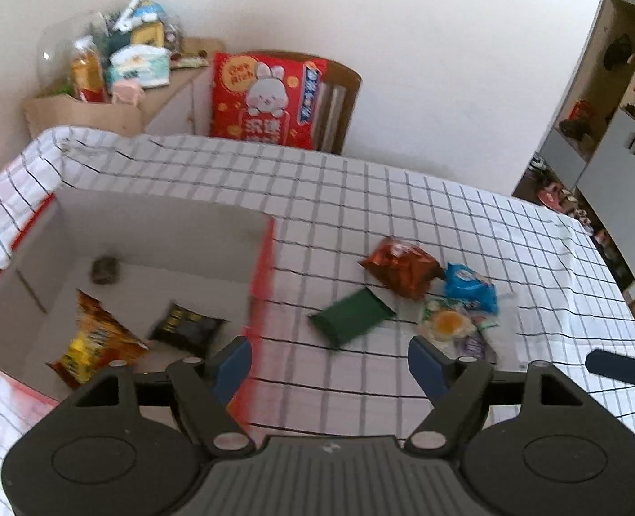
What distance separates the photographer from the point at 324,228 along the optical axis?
470 millimetres

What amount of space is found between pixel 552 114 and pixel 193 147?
1322mm

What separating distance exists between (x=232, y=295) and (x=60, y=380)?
0.227m

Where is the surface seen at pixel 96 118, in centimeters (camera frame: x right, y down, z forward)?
(-45.1, -28.3, 53.2)

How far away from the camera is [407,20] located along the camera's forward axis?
86.6 centimetres

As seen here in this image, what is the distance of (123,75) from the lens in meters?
0.618

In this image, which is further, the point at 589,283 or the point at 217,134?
the point at 217,134

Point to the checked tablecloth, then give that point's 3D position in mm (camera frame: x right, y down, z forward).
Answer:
(424, 205), at (180, -90, 544)

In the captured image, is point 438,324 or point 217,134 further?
point 217,134

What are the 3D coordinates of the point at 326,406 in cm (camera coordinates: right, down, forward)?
(0.7, 14.4, 30.7)

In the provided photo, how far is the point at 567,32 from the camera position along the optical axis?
75.3cm

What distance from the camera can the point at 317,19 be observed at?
0.892 metres

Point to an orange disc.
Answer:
[449,324]

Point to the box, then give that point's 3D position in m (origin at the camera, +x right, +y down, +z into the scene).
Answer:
(262, 272), at (-0.048, 0.013, 0.292)

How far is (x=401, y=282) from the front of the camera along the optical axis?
38.4 centimetres

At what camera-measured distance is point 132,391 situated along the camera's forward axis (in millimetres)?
75

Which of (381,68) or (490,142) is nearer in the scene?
(381,68)

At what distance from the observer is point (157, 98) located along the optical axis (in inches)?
25.37

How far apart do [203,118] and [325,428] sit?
3.091 ft

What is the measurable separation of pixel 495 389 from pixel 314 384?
10.27 inches
